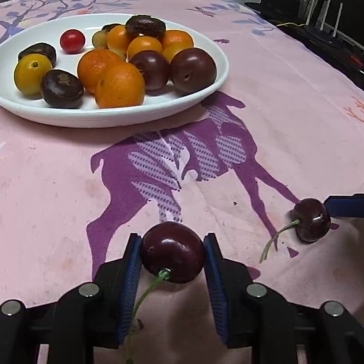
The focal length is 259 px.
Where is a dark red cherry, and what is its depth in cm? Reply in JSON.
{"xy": [172, 252], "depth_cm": 10.4}
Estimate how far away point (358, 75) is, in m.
0.754
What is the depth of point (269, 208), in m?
0.173
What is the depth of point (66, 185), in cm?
15.9
